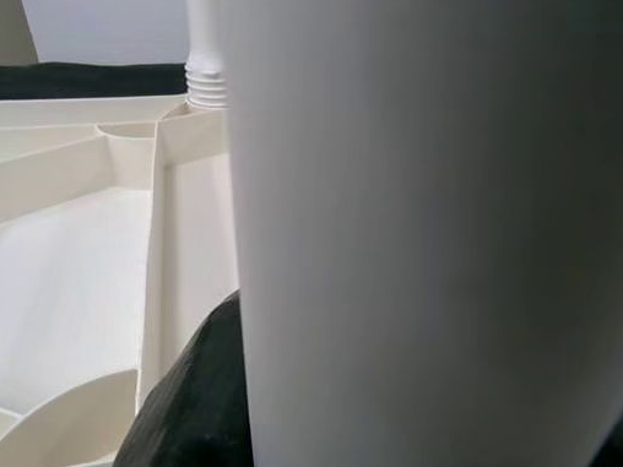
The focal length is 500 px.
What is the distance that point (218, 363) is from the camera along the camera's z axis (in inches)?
2.53

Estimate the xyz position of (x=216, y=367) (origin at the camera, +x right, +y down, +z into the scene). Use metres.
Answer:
(-0.012, 0.017, 0.064)

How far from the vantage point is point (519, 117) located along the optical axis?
0.043 metres

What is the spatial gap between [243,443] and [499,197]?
40 millimetres

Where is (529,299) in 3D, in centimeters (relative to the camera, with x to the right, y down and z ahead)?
(2.3, 0.7, 5.1)

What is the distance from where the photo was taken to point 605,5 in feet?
0.130

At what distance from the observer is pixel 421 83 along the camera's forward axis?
4.4cm

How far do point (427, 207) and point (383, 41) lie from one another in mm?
16

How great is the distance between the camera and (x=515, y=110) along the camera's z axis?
0.043 meters

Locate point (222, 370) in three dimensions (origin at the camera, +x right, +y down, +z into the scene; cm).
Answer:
(-1.1, 1.7, 6.3)

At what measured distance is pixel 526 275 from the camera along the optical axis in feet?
0.163

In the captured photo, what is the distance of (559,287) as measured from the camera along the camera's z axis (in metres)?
0.050

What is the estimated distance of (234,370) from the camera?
0.209 feet

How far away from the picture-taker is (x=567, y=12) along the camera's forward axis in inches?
1.57

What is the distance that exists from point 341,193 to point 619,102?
2.6cm

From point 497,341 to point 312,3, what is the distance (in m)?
0.039
